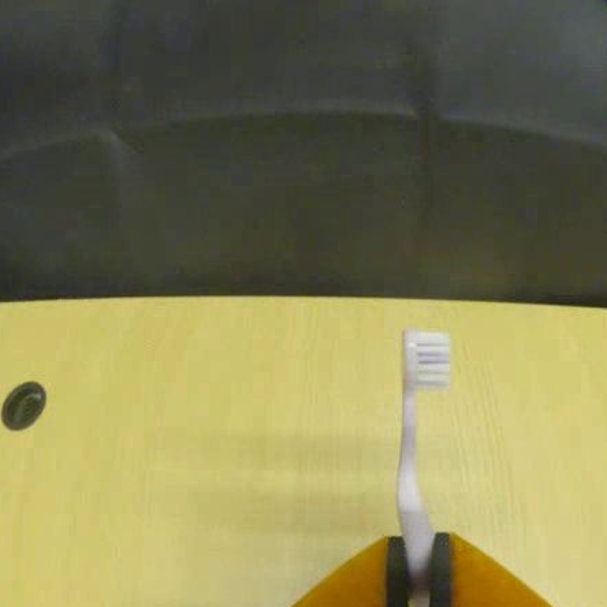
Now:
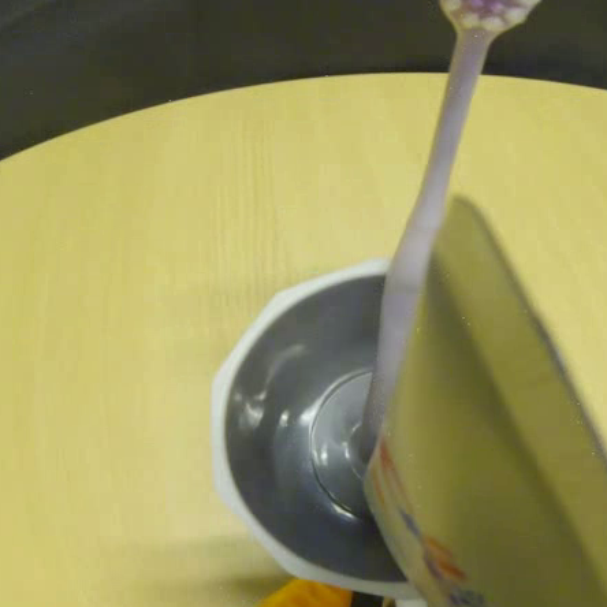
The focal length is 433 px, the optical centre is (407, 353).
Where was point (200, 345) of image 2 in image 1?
hidden
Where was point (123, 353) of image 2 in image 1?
hidden
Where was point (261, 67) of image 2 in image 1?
[463, 275]
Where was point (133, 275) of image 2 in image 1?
[379, 499]
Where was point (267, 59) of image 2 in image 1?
[470, 268]
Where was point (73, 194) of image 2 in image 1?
[292, 384]
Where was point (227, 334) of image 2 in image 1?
hidden
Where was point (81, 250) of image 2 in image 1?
[315, 457]
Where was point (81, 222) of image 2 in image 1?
[309, 423]
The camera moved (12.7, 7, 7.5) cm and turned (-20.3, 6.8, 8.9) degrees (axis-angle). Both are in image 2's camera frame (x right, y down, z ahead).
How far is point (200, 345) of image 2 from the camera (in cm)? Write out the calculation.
Same point in image 1: hidden, so can't triangulate
Estimated depth ≈ 22.4 cm
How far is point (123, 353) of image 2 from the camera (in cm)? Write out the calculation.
Same point in image 1: hidden, so can't triangulate
Estimated depth ≈ 21.2 cm
